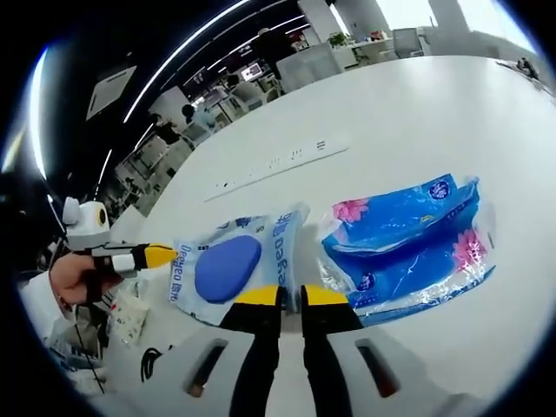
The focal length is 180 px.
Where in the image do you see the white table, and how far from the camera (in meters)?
(417, 113), 0.219 meters

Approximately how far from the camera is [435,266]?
0.094 m

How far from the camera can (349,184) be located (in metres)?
0.197

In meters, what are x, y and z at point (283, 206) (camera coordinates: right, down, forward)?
(-0.005, 0.004, 0.227)

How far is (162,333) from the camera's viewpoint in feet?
0.556

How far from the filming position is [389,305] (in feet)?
0.318

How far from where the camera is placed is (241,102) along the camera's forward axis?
8.118ft

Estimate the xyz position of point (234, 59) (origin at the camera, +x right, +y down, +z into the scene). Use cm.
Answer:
(-89.5, -244.9, 233.1)

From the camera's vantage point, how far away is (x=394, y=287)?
103 mm

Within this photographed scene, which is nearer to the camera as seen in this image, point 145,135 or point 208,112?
point 208,112

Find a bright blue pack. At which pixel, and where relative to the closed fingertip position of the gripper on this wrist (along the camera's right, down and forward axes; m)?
(406, 239), offset (0.068, -0.031, -0.025)

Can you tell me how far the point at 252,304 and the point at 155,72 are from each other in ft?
15.983

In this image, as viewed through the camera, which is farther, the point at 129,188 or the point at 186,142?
the point at 129,188

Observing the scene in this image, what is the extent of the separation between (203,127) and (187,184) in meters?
2.325

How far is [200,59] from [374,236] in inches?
227.74

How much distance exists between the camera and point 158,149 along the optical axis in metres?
4.146

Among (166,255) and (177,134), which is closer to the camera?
(166,255)

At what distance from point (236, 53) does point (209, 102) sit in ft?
3.446

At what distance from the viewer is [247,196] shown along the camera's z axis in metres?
0.285
